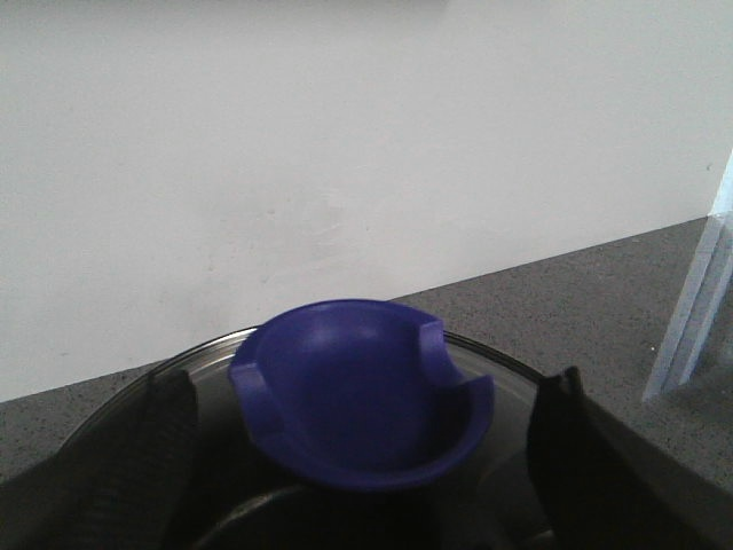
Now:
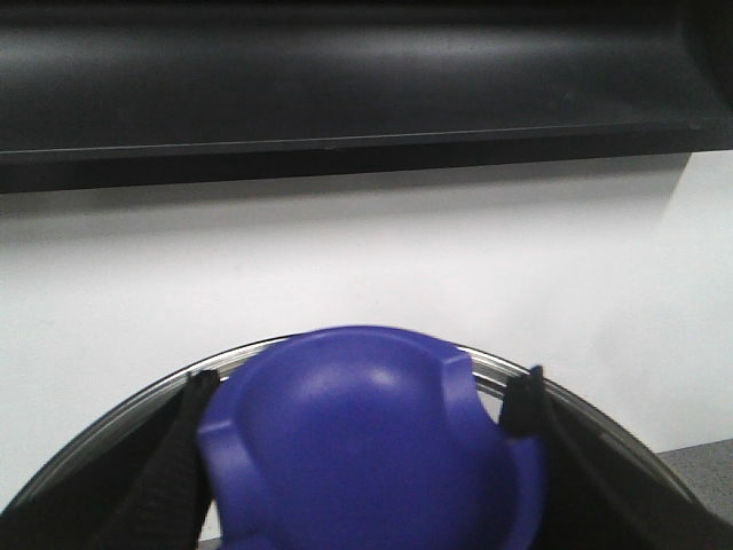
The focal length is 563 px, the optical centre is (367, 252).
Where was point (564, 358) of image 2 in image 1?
[339, 179]
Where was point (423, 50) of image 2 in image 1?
out of view
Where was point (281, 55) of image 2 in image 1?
out of view
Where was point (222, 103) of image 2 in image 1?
out of view
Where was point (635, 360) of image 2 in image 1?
[418, 181]
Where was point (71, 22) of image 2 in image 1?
out of view
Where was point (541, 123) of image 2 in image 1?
out of view
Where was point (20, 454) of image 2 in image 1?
out of view
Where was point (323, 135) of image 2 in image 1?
out of view
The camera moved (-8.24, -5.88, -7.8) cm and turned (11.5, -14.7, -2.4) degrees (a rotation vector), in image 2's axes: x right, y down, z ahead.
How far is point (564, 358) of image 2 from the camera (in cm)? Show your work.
Same point in image 1: (339, 179)
Lens distortion: small
With the camera's turn undone = (339, 179) rotated by (-11.5, 14.7, 2.4) degrees = (486, 295)
Parallax in x = 486 - 564 = -78 px
Pixels from centre = 486 - 367 = 119 px
Depth = (focal length * move right - pixels from centre * move ahead) / parallax = (563 * (-8.24) - 119 * (-7.8)) / (-78) = (-4639.12 - (-928.2)) / (-78) = -3710.92 / (-78) = 47.6 cm
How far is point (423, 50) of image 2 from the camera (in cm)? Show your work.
Same point in image 1: out of view, so can't triangulate
Depth by eye ~ 36.1 cm
